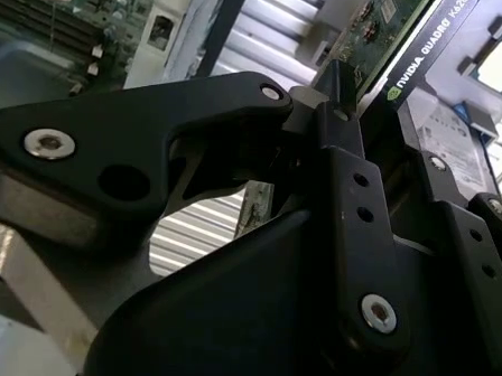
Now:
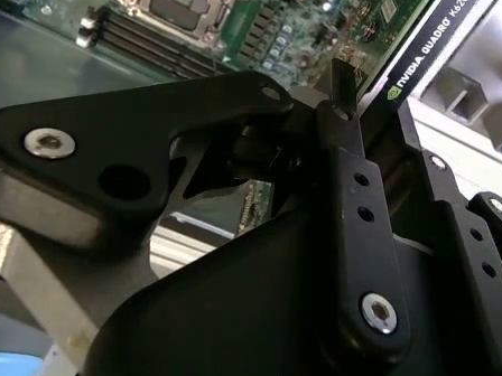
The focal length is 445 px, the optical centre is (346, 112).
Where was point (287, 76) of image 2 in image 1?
[144, 28]
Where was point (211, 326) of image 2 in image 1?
on the gripper
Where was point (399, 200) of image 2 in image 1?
on the gripper
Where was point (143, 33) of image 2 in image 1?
out of view
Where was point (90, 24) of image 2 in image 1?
out of view
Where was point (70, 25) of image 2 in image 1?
out of view
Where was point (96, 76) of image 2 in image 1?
out of view
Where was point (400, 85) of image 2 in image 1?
moved
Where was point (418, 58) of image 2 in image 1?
moved
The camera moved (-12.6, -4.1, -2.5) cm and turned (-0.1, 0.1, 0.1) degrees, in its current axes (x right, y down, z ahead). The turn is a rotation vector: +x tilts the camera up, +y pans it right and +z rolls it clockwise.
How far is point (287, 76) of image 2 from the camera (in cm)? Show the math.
In image 1: (144, 28)
Lens distortion: small
Corrected for the turn = (144, 28) rotated by (0.1, -0.1, -0.1) degrees = (143, 27)
Parallax in x = 143 − 287 = -144 px
Pixels from centre = 143 − 346 = -203 px
Depth = (focal length × move right − pixels from centre × move ahead) / parallax = (445 × (-12.6) − (-203) × (-2.5)) / (-144) = (-5607 − 507.5) / (-144) = -6114.5 / (-144) = 42.5 cm
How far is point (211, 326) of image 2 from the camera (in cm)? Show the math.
In image 1: it moves with the camera, so can't triangulate
Estimated depth ≈ 5.8 cm
